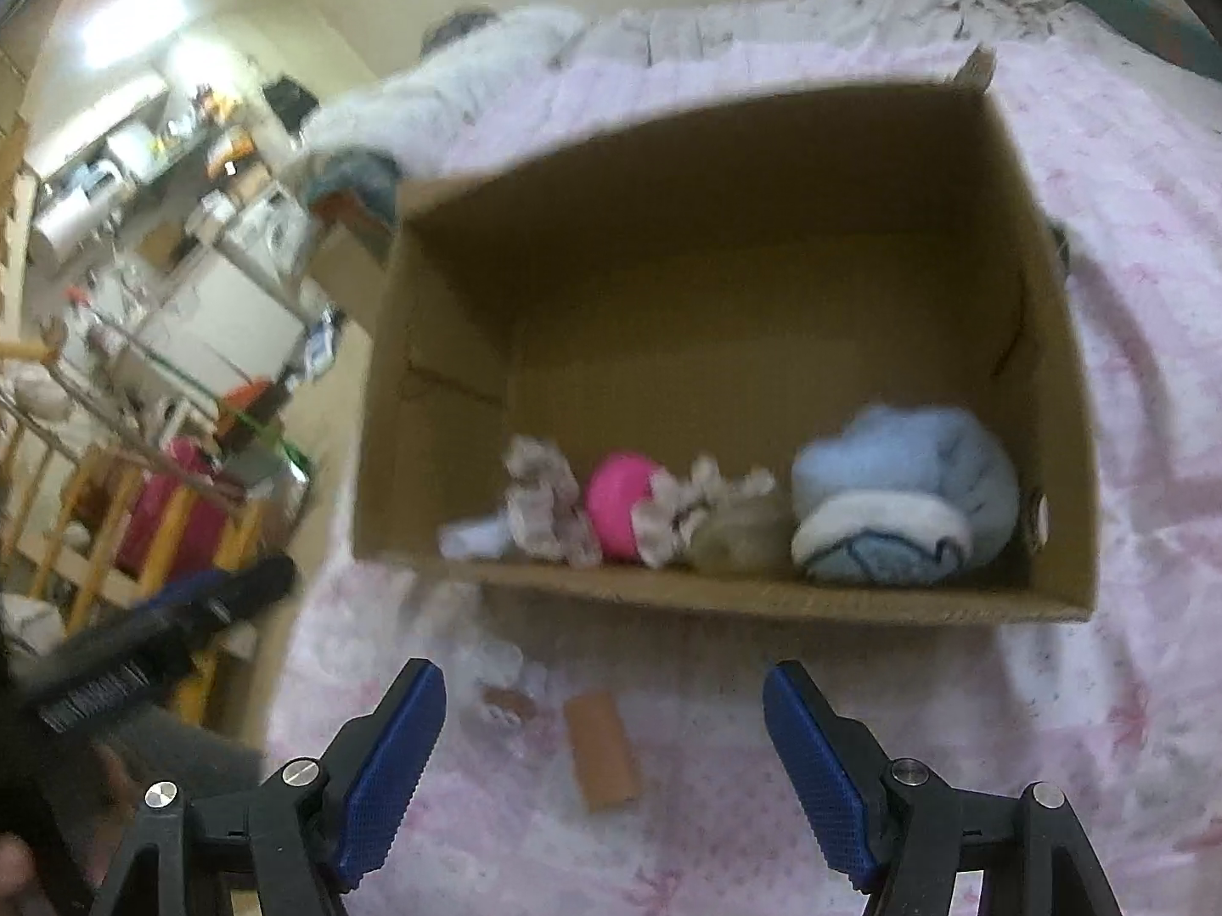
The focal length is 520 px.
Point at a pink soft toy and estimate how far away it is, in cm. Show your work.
Pixel: (617, 486)
Edges: (605, 555), (629, 452)
Size in pixels = √((629 − 605)² + (555 − 452)²) = 106 px
Actual size ≈ 4.9 cm
Depth = focal length × actual size ÷ size in pixels = 520 × 4.9 ÷ 106 = 24.0 cm
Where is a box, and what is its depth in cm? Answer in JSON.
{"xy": [721, 278], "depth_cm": 24.9}
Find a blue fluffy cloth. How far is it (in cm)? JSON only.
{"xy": [938, 452], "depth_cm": 15.3}
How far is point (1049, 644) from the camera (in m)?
0.14
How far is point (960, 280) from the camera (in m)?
0.19
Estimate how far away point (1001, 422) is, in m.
0.17
